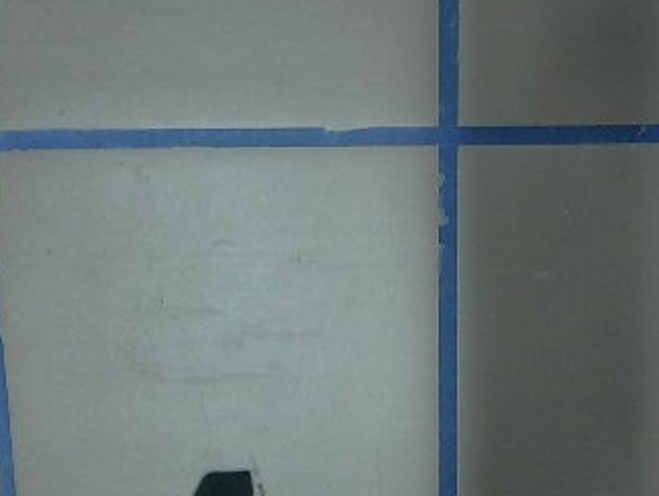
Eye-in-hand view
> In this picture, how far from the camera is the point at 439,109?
Approximately 18.9 inches.
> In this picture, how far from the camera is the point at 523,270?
Approximately 19.5 inches.
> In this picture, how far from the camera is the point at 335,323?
Approximately 20.2 inches.
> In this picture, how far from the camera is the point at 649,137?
Approximately 18.6 inches.
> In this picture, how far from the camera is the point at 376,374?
Approximately 20.4 inches.
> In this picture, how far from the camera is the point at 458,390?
Approximately 20.3 inches.
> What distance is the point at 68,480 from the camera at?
Approximately 21.5 inches.
